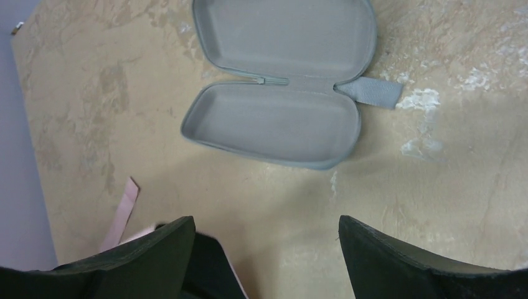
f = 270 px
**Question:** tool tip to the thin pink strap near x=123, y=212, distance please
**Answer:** 38.8 centimetres

